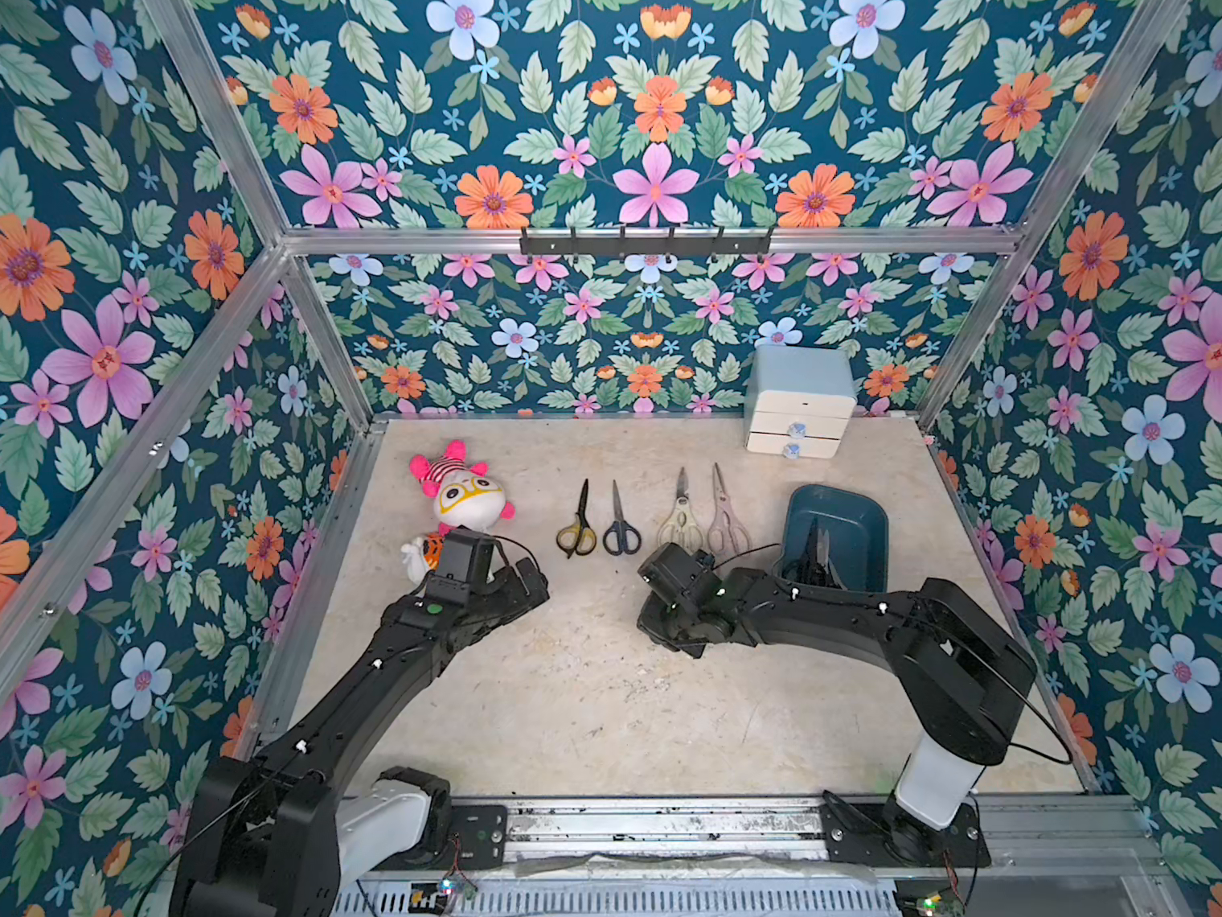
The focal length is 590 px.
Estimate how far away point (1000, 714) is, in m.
0.465
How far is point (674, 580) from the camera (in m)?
0.711
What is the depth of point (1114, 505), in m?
0.813
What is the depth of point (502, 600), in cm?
75.9
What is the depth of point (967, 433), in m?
1.135
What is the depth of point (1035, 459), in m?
0.958
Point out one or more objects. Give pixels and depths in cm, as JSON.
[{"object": "dark blue scissors", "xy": [621, 536], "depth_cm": 104.8}, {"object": "black yellow scissors", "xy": [579, 536], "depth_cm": 103.6}, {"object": "pink scissors", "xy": [725, 534], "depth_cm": 105.0}, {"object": "small white drawer cabinet", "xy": [797, 399], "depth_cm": 106.0}, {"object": "teal plastic storage box", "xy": [830, 533], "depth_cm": 104.2}]
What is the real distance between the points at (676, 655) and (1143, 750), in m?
0.617
